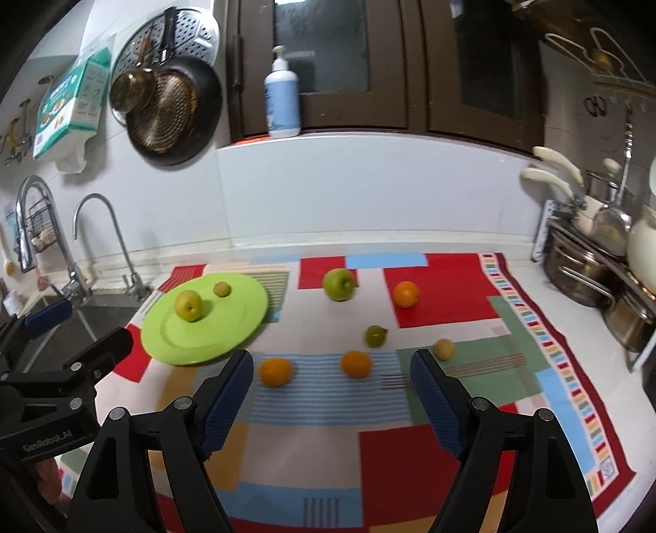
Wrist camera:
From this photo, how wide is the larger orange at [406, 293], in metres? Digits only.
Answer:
0.043
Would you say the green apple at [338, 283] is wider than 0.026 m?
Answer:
Yes.
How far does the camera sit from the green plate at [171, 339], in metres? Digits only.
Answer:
0.321
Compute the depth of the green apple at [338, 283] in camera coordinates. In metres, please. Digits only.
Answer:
0.380
